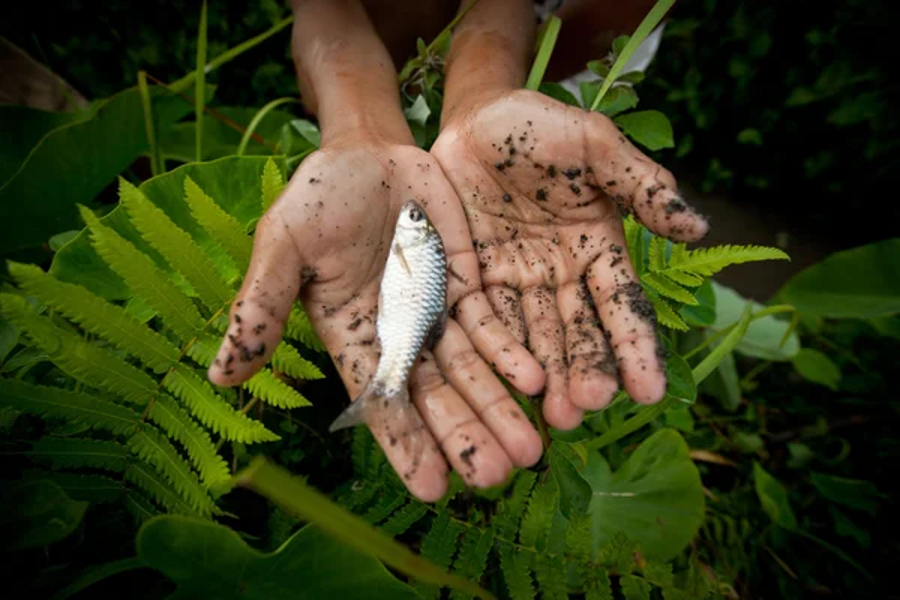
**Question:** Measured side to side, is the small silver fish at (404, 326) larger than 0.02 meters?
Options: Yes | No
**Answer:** Yes

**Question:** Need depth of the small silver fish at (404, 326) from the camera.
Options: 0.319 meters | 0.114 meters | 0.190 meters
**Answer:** 0.319 meters

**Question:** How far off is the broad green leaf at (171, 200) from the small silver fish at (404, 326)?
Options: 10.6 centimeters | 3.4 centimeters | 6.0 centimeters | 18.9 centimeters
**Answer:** 18.9 centimeters

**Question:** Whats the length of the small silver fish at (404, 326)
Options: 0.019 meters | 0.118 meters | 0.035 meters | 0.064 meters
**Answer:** 0.118 meters

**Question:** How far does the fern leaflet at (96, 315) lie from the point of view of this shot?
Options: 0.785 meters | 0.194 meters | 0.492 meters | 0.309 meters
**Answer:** 0.309 meters

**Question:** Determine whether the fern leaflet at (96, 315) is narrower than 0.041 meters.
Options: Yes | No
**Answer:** Yes

